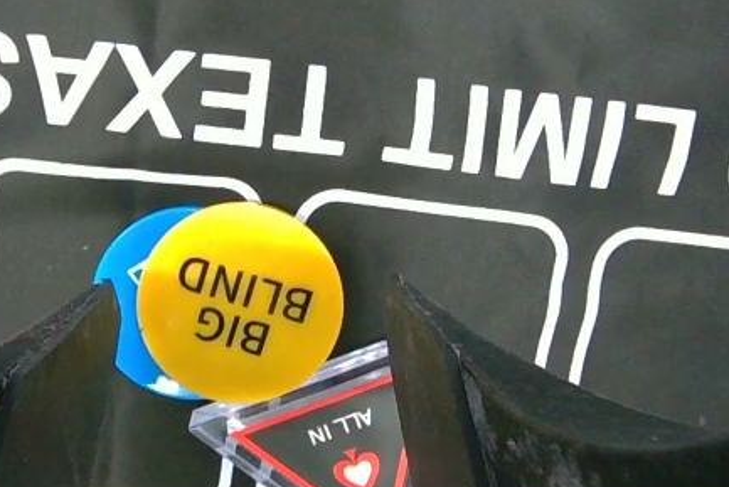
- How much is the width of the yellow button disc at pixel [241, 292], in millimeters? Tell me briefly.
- Something like 49 mm.
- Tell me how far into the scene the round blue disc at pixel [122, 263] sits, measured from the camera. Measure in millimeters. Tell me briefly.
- 166 mm, roughly.
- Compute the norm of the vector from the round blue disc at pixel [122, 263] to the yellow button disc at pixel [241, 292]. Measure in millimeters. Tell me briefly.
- About 32 mm, straight-line.
